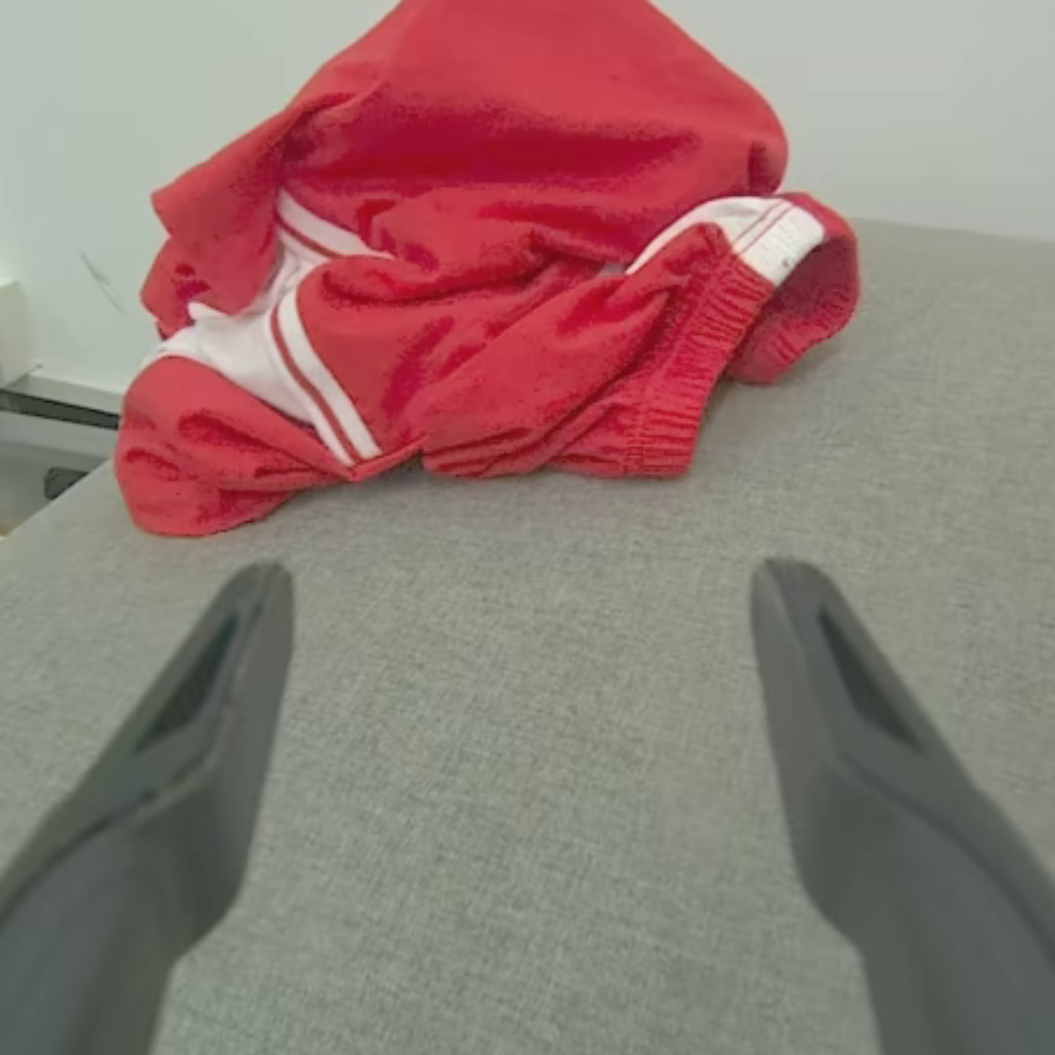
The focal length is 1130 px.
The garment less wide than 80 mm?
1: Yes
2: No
2: No
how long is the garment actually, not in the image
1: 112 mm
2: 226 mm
2: 226 mm
